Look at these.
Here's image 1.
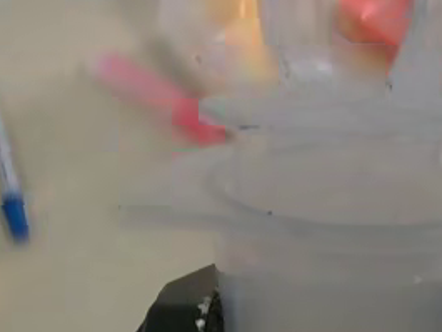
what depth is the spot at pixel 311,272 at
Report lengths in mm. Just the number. 72
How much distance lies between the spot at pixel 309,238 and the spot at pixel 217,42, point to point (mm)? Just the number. 370
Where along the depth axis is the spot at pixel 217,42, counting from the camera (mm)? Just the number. 432
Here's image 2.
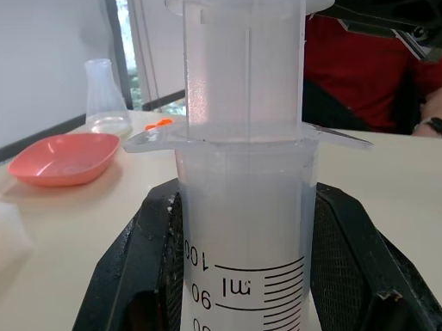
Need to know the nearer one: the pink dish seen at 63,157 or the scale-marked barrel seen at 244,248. scale-marked barrel
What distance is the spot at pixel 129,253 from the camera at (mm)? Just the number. 65
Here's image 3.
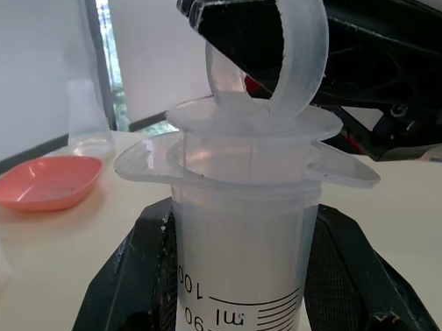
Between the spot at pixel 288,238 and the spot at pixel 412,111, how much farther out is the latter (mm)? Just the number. 20
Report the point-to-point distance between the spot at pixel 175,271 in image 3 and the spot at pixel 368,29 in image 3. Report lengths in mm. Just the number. 70
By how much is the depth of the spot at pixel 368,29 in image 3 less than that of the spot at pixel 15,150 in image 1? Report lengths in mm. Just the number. 371
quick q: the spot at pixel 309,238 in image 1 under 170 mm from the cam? Yep
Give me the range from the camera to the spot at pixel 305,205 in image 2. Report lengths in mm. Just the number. 78
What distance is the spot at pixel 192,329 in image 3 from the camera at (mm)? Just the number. 84
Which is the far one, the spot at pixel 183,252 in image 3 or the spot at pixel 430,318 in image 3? spot at pixel 183,252 in image 3
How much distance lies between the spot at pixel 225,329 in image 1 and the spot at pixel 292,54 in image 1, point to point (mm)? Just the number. 35
